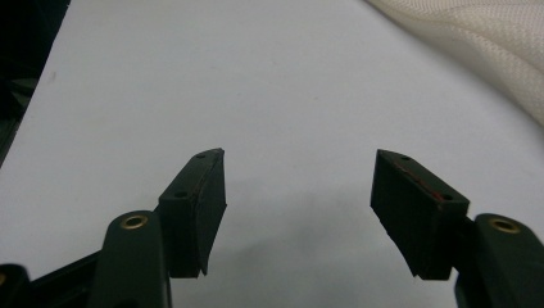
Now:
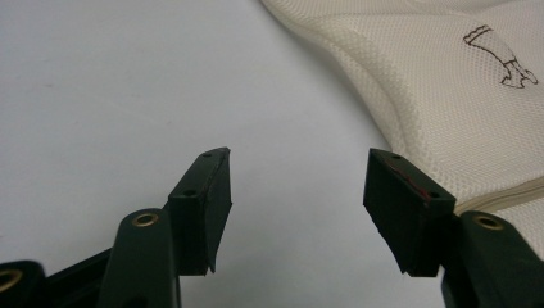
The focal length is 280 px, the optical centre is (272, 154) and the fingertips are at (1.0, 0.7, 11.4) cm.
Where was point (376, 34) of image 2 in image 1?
[520, 17]
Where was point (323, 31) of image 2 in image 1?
[457, 20]
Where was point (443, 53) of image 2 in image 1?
out of view
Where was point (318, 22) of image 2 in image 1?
[450, 13]
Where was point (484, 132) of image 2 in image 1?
out of view
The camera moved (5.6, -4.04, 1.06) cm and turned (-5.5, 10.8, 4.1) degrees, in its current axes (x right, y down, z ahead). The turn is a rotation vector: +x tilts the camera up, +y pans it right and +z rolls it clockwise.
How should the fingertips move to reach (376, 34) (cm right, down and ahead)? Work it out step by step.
Same point in image 1: (520, 17)
Lens distortion: small
Corrected for the turn = (520, 17) rotated by (5.5, -10.8, -4.1) degrees = (438, -12)
Parallax in x = 438 − 376 = 62 px
Pixels from centre = 438 − 272 = 166 px
Depth = (focal length × move right − pixels from centre × move ahead) / parallax = (280 × 5.6 − 166 × 1.06) / 62 = (1568 − 175.96) / 62 = 1392.04 / 62 = 22.5 cm
Right of the camera = (x − centre x) × depth / focal length = (376 − 272) × 22.5 / 280 = 8.4 cm
Down from the camera = (y − centre y) × depth / focal length = (34 − 154) × 22.5 / 280 = -9.6 cm
From the fingertips = (right, down, depth) − fingertips = (8.4, -9.6, 22.5) − (1.0, 0.7, 11.4) = (7.4, -10.3, 11.1) cm
Is that point where the fingertips would close? no
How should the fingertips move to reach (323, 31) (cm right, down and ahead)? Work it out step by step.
Same point in image 1: (457, 20)
Lens distortion: small
Corrected for the turn = (457, 20) rotated by (5.5, -10.8, -4.1) degrees = (386, -10)
Parallax in x = 386 − 323 = 63 px
Pixels from centre = 386 − 272 = 114 px
Depth = (focal length × move right − pixels from centre × move ahead) / parallax = (280 × 5.6 − 114 × 1.06) / 63 = (1568 − 120.84) / 63 = 1447.16 / 63 = 23.0 cm
Right of the camera = (x − centre x) × depth / focal length = (323 − 272) × 23.0 / 280 = 4.2 cm
Down from the camera = (y − centre y) × depth / focal length = (31 − 154) × 23.0 / 280 = -10.1 cm
From the fingertips = (right, down, depth) − fingertips = (4.2, -10.1, 23.0) − (1.0, 0.7, 11.4) = (3.2, -10.8, 11.6) cm
Is that point where the fingertips would close? no
